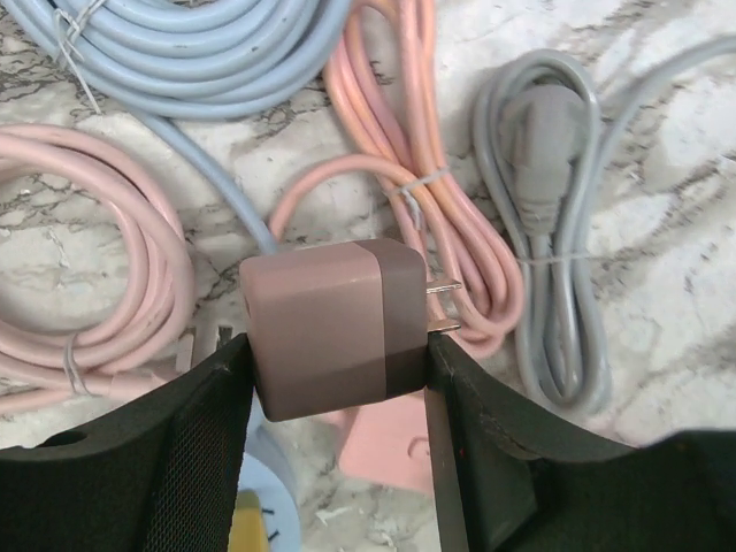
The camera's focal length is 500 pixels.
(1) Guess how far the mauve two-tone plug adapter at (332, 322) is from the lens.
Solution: Approximately 0.129 metres.
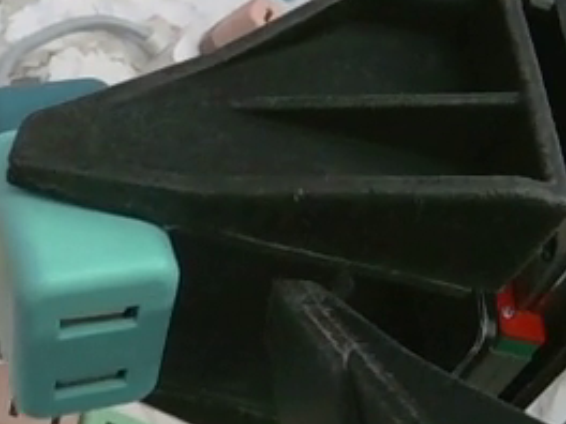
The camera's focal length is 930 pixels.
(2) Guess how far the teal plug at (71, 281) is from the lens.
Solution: Approximately 0.132 metres.
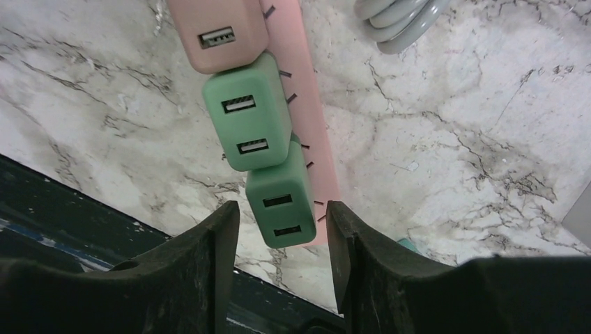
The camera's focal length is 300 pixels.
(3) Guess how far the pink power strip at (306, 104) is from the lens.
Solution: Approximately 0.160 metres.
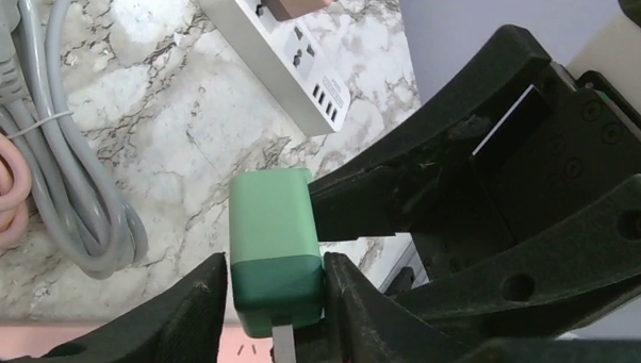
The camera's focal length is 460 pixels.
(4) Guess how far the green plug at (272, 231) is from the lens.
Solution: Approximately 0.135 metres.
